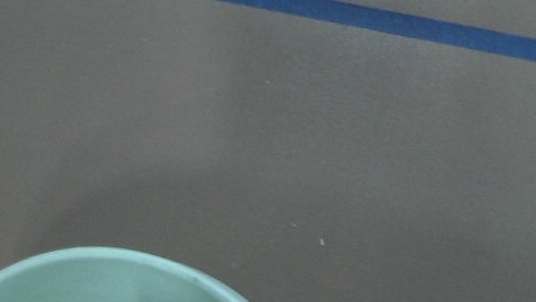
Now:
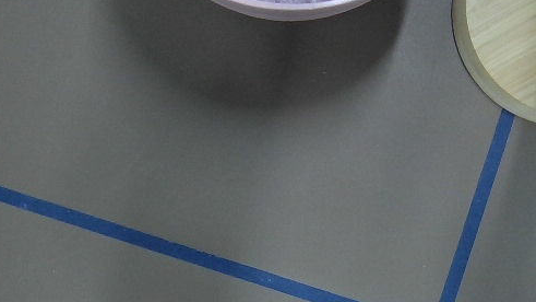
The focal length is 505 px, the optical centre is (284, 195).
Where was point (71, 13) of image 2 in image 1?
out of view
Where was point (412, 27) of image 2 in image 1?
out of view
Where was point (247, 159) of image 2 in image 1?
out of view
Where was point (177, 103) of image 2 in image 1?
out of view
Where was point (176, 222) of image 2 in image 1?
out of view
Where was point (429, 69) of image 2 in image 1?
out of view
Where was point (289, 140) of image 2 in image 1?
out of view
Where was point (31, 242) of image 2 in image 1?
[234, 42]
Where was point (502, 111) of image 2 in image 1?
out of view
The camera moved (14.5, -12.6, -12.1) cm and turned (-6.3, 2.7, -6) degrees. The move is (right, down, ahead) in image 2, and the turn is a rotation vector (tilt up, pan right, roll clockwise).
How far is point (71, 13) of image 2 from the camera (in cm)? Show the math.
Same point in image 1: out of view, so can't triangulate
Depth ≈ 33.7 cm
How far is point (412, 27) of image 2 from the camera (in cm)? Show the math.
Same point in image 1: out of view, so can't triangulate
Depth ≈ 34.3 cm
